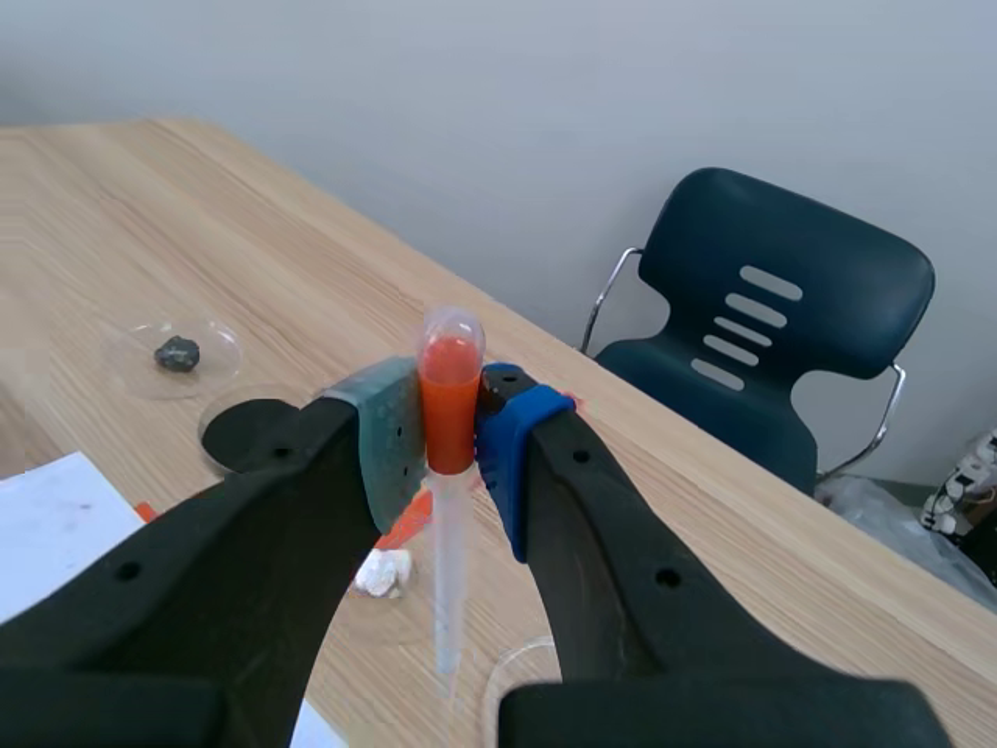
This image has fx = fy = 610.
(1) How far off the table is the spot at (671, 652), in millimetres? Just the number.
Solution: 277
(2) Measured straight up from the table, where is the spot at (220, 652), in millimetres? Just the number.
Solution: 256
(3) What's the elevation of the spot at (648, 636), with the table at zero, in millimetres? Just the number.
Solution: 277
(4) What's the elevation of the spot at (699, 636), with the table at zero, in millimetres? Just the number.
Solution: 278
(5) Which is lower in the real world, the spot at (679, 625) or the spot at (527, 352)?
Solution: spot at (527, 352)
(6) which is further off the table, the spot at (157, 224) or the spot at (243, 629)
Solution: spot at (243, 629)
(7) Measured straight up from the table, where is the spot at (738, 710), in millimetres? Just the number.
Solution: 285
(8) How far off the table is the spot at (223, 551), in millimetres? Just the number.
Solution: 264
